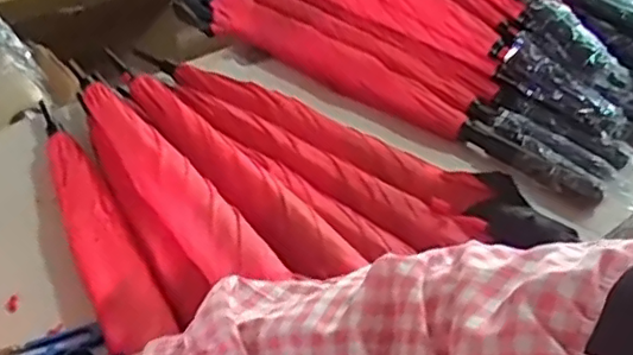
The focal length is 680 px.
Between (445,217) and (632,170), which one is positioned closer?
(445,217)

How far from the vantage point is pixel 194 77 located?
89.1 centimetres

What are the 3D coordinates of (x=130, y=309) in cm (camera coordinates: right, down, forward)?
(-15.6, 11.0, 57.3)

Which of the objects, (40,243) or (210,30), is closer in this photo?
(40,243)

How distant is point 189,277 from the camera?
59.6cm

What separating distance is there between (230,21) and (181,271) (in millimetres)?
536

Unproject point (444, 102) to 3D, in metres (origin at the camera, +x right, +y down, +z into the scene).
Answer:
(0.158, -0.092, 0.830)

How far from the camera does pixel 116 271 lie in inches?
24.24

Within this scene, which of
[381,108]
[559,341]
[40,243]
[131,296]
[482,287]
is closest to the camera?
[559,341]

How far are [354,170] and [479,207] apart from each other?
134mm

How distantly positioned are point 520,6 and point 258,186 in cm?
47.0

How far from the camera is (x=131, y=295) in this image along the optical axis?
586 millimetres

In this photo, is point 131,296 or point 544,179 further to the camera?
point 544,179

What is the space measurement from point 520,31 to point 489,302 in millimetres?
655

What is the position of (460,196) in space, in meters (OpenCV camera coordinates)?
(0.143, 0.019, 0.671)

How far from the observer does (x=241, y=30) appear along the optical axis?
1.03m

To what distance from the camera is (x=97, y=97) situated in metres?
0.80

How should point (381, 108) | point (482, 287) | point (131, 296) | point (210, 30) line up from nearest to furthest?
point (482, 287) → point (131, 296) → point (381, 108) → point (210, 30)

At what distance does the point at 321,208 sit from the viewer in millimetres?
675

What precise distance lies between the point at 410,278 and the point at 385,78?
529 mm

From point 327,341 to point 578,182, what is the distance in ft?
1.48

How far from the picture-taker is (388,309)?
1.261 feet

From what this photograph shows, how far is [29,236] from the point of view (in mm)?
719
